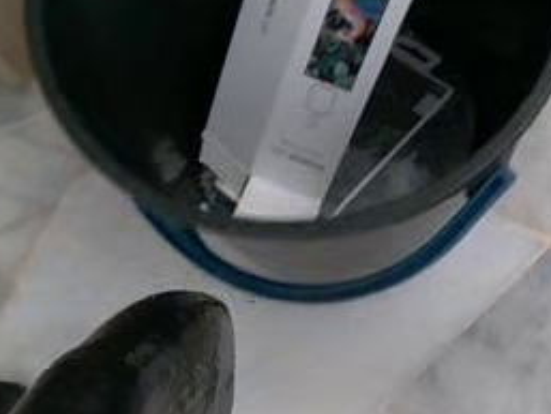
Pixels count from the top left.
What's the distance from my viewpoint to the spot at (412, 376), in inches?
25.4 inches
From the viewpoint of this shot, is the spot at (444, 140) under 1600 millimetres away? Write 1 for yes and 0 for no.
1
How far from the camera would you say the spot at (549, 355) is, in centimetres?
63.3 centimetres
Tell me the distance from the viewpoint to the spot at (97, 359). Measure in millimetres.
78 millimetres
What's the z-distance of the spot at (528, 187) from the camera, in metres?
0.667 metres
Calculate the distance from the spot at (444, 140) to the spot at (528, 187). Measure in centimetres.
7.9 centimetres
